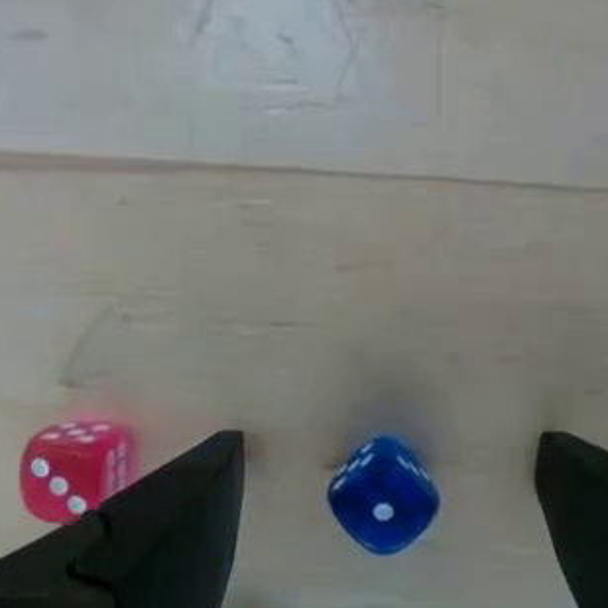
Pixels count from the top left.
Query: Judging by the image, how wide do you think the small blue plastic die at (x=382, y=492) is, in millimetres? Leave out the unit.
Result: 16
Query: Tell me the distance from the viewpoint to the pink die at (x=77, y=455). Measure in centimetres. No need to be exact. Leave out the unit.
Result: 10
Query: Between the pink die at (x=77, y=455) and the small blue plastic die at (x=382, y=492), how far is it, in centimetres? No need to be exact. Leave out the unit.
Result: 5
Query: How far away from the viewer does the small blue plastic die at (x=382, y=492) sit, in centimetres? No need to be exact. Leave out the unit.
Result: 10
